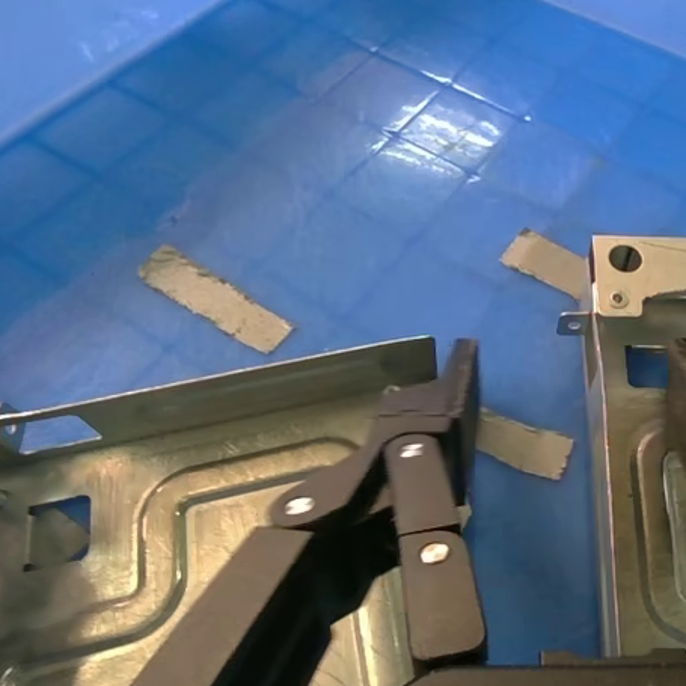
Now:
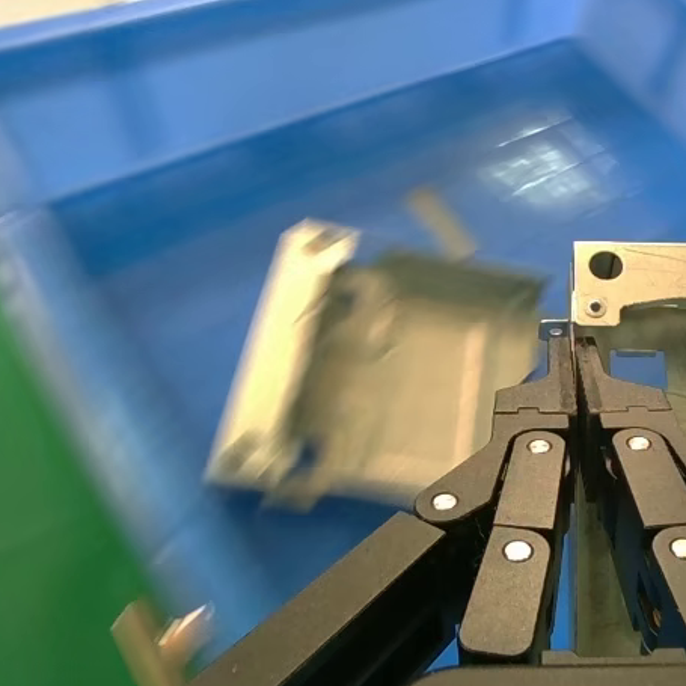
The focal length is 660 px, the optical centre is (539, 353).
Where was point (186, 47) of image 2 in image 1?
out of view
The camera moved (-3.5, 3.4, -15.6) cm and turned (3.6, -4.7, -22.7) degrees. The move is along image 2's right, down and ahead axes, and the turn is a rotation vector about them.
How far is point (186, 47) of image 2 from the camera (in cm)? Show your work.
In image 1: out of view, so can't triangulate
Depth by eye ~ 27.6 cm
